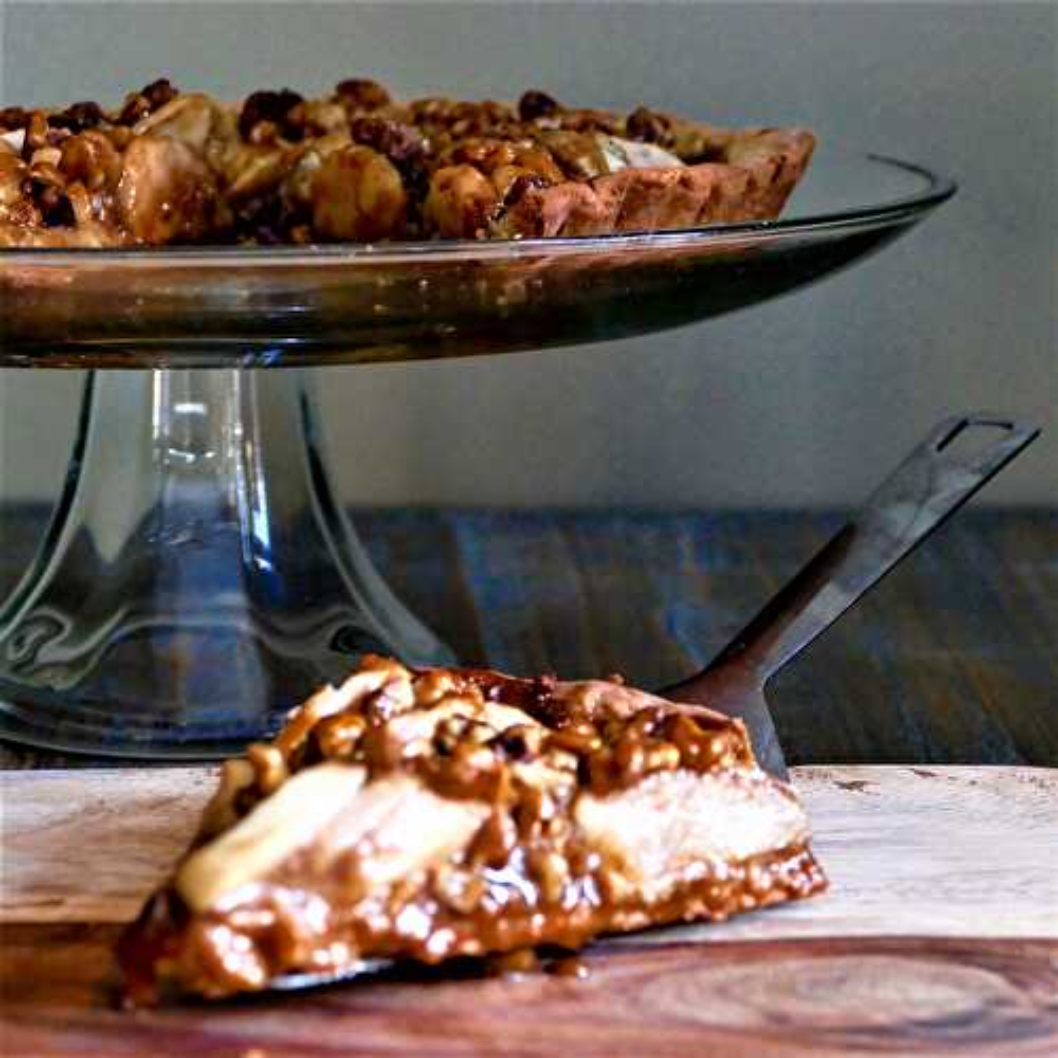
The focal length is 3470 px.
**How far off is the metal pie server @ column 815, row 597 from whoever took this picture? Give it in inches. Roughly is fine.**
About 26 in.

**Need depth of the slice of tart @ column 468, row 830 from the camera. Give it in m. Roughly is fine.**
About 0.56 m from the camera.

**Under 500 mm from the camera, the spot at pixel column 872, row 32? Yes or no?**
no

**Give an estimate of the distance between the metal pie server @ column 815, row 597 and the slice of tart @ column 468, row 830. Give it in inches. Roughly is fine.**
approx 5 in

